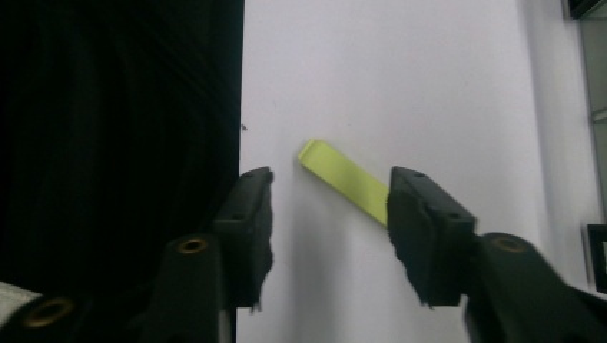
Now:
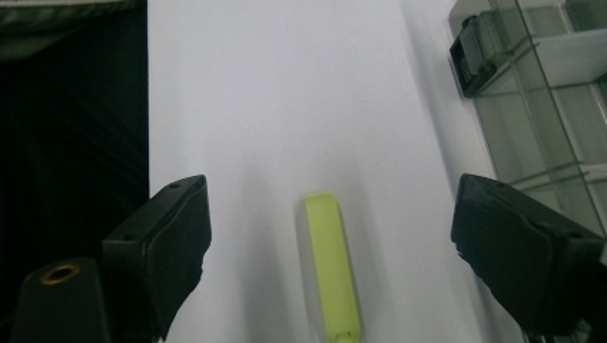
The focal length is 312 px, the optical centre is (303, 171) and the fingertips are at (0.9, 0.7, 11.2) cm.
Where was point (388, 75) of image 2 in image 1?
out of view
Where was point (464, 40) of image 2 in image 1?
out of view
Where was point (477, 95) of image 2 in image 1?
[583, 17]
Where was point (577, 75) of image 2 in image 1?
out of view
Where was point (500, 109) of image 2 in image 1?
[604, 32]
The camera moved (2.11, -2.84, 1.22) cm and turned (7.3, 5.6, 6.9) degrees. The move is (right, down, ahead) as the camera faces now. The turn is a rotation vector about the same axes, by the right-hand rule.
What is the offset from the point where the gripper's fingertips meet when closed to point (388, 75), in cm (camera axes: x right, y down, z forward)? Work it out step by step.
In image 1: out of view, so can't triangulate
Depth by eye ≈ 15.3 cm
Right of the camera = (x - centre x) × depth / focal length = (388 - 303) × 15.3 / 312 = 4.2 cm
Down from the camera = (y - centre y) × depth / focal length = (75 - 171) × 15.3 / 312 = -4.7 cm
Offset = (right, down, depth) - fingertips = (4.2, -4.7, 15.3) - (0.9, 0.7, 11.2) = (3.3, -5.4, 4.1) cm
Between the fingers? no
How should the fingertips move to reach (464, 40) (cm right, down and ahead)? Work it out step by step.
In image 1: out of view, so can't triangulate
Depth by eye ≈ 13.4 cm
Right of the camera = (x - centre x) × depth / focal length = (464 - 303) × 13.4 / 312 = 6.9 cm
Down from the camera = (y - centre y) × depth / focal length = (40 - 171) × 13.4 / 312 = -5.6 cm
Offset = (right, down, depth) - fingertips = (6.9, -5.6, 13.4) - (0.9, 0.7, 11.2) = (6.0, -6.3, 2.2) cm
Between the fingers? no
